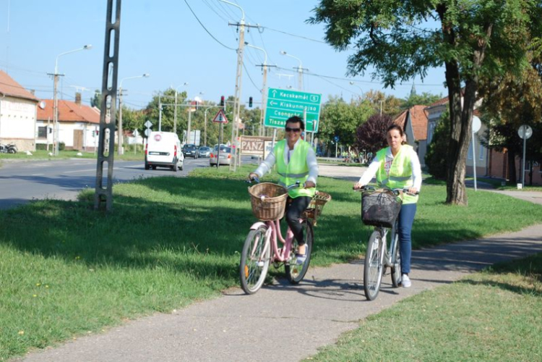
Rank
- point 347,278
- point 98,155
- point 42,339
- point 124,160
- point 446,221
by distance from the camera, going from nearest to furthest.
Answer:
point 42,339 → point 347,278 → point 98,155 → point 446,221 → point 124,160

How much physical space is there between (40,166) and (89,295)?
35.0 m

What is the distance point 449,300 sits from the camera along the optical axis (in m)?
7.82

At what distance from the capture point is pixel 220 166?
5528 centimetres

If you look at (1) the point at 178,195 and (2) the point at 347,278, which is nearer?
(2) the point at 347,278

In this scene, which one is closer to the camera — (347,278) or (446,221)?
(347,278)

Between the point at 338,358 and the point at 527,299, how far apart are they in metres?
3.36

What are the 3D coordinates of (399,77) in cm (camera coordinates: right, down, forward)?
(378, -302, 2256)

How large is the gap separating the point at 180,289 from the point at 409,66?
15.6 meters

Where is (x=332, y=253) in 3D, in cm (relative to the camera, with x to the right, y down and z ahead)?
(89, 106, 1120)

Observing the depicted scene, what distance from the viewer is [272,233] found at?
8.12 m

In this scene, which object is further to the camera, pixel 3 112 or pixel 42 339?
pixel 3 112

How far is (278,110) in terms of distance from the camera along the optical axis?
39.7 metres

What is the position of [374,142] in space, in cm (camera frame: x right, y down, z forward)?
(1004, -367, 7450)

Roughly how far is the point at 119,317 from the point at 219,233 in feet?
20.0

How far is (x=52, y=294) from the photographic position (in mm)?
7082

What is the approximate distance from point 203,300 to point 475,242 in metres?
8.05

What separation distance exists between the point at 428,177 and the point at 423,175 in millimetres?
6436

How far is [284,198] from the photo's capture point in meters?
7.92

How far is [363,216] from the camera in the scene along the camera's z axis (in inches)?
313

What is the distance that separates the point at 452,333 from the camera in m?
6.22

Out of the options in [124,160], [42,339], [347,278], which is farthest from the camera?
[124,160]

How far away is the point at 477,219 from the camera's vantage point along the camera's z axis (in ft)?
62.1
